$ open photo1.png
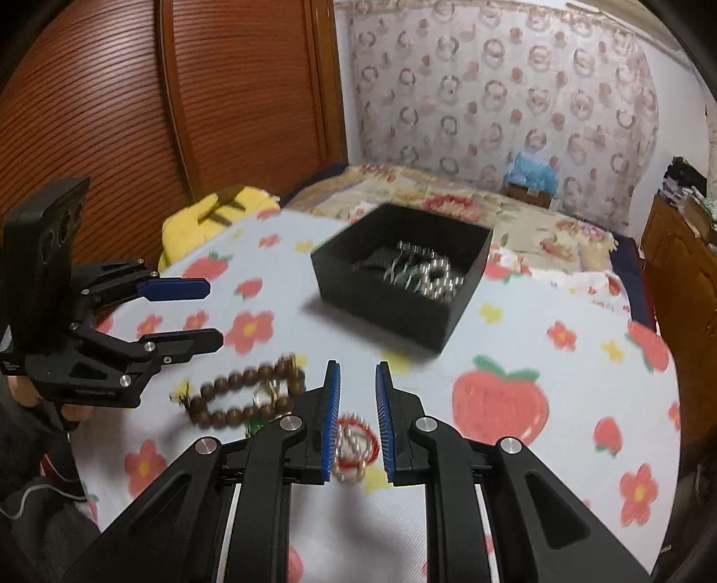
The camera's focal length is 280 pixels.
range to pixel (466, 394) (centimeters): 18.5
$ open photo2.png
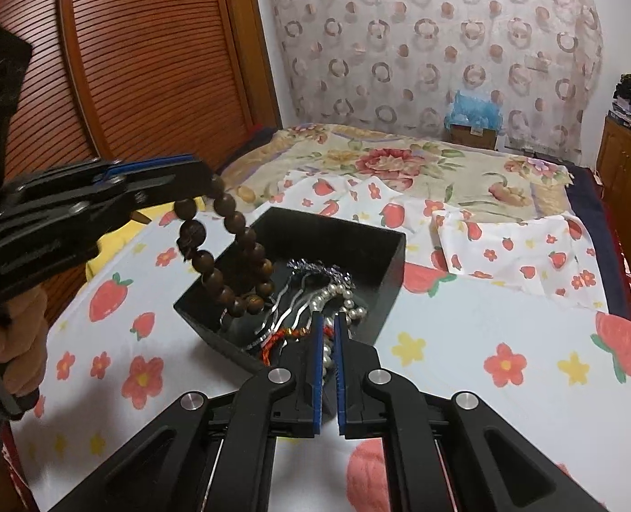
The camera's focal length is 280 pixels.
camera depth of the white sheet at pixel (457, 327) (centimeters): 19.1
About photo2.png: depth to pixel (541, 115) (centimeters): 117.4
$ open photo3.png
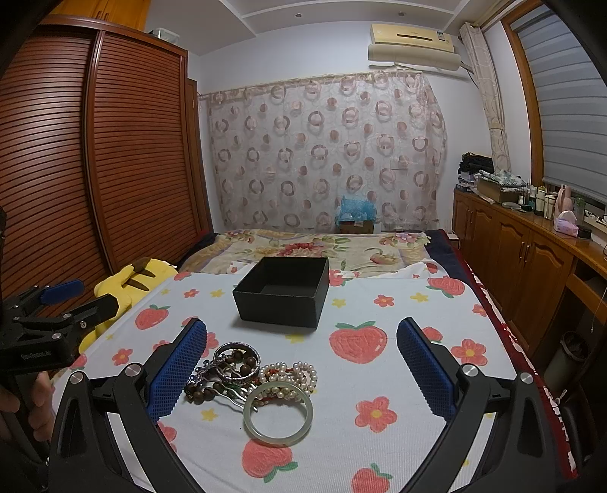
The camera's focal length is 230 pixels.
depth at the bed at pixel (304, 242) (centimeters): 146.2
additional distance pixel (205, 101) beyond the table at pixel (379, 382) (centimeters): 170.4
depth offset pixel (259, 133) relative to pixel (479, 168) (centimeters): 53.1
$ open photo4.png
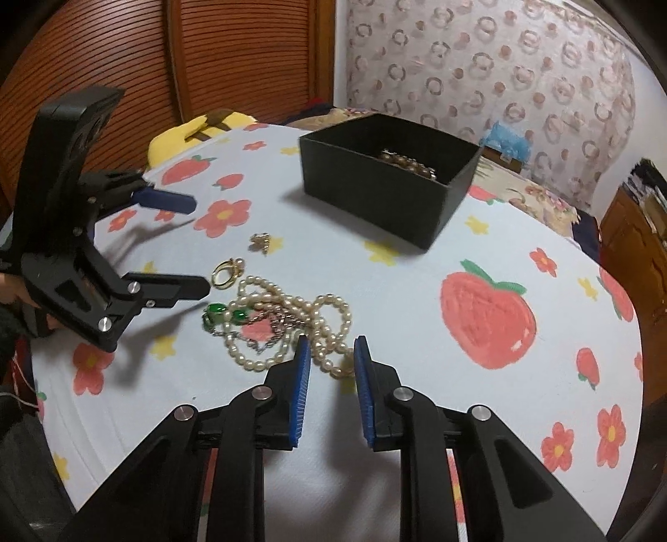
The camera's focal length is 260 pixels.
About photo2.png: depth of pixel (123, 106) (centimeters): 65.6
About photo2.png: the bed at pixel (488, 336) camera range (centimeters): 17.8
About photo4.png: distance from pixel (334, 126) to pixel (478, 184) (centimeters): 89.4
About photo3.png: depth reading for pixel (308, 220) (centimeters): 229.2
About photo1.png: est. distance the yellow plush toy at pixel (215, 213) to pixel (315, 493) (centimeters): 72.9
